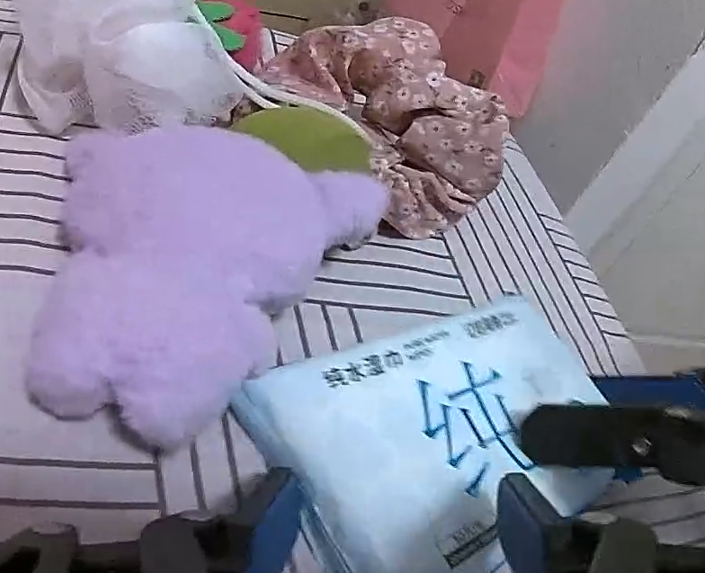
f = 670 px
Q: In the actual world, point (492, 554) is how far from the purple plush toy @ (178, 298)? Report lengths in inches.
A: 4.1
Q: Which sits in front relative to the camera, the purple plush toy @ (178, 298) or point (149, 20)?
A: purple plush toy @ (178, 298)
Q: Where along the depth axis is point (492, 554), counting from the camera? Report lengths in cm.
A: 16.6
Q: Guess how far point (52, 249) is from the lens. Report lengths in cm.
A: 18.7
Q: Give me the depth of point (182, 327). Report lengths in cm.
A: 15.3
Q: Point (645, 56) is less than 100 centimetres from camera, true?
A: yes
